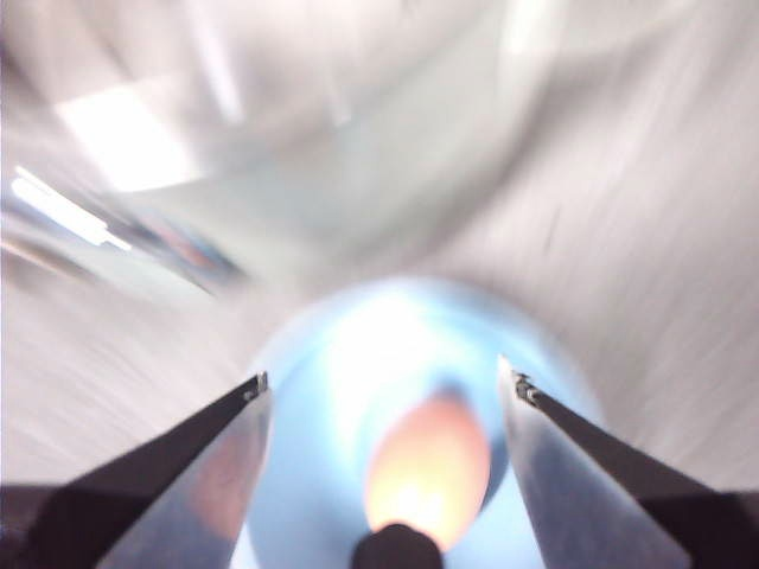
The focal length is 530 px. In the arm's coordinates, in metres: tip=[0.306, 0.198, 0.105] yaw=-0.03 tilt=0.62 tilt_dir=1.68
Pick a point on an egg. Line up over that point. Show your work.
Egg: at (427, 468)
Spot straight below the gripper: (402, 394)
Offset right in the image ≈ 0.009 m
Offset up in the image ≈ -0.024 m
Image right, in the arm's axes = (cos(yaw), sin(yaw)) = (cos(-0.03), sin(-0.03)) = (1.000, -0.030)
Image up, in the arm's axes = (-sin(yaw), cos(yaw)) = (0.030, 1.000)
Move = offset right × image right + offset up × image up = 0.009 × (1.000, -0.030) + (-0.024) × (0.030, 1.000) = (0.008, -0.024) m
New position = tip + move = (0.306, 0.198) + (0.008, -0.024) = (0.314, 0.174) m
Distance to move = √(0.008² + (-0.024)²) = 0.025 m
Lined up already (within 0.02 m)? 0.025 ≥ 0.02, so no
